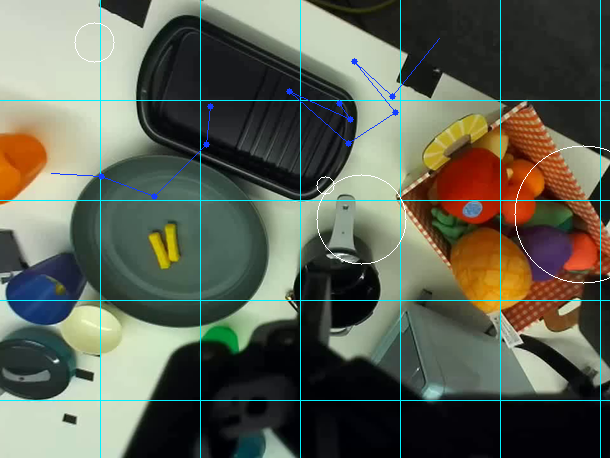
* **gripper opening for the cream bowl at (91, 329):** 83 millimeters.
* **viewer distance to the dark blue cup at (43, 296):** 584 millimeters.
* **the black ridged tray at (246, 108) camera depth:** 572 millimeters.
